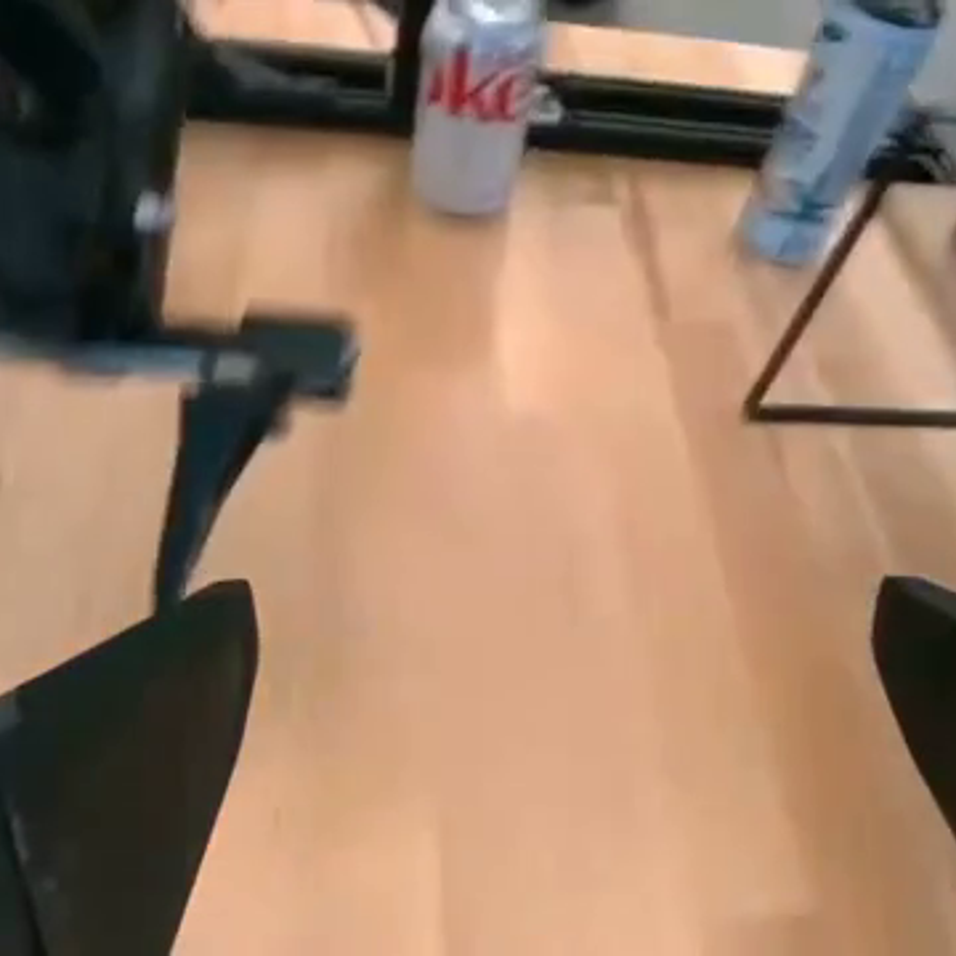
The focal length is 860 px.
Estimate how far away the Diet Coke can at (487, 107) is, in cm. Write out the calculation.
Actual span ≈ 6.2 cm
Endpoints: (418, 101), (529, 111)
Apparent span = √((529 − 418)² + (111 − 101)²) = 111 px
Depth = focal length × actual span ÷ apparent span = 860 × 6.2 ÷ 111 = 48.0 cm
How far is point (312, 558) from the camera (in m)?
0.374
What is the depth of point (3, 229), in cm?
22.1
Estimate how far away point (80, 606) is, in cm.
34.5
